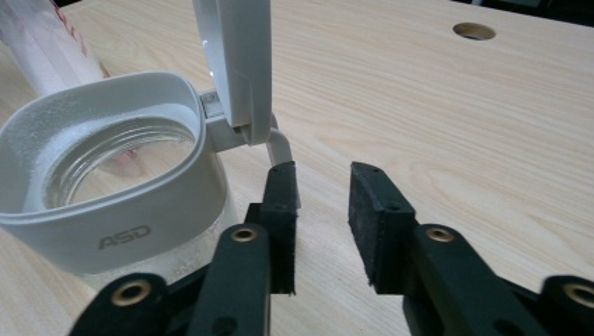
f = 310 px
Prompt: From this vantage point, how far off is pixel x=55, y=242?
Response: 0.095 meters.

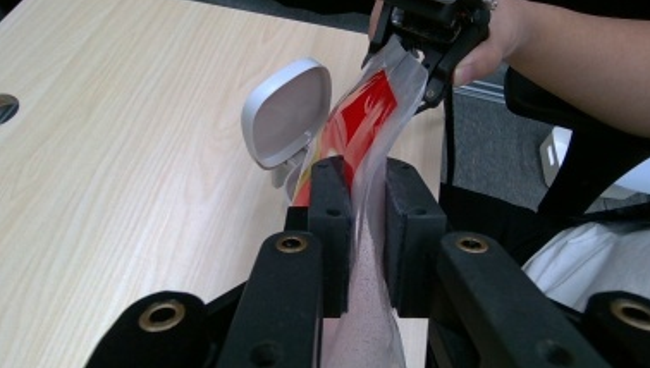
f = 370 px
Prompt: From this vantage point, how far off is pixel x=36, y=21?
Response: 0.509 meters.

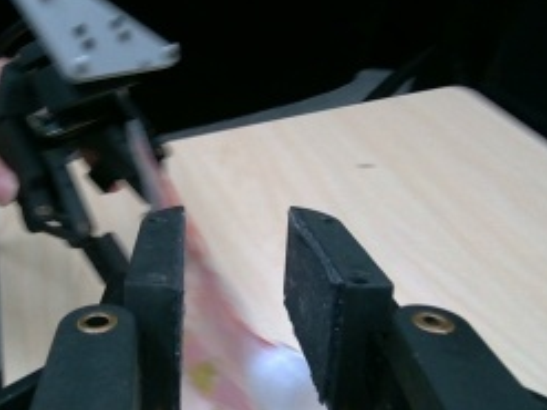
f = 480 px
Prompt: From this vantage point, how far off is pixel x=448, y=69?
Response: 1.518 meters.

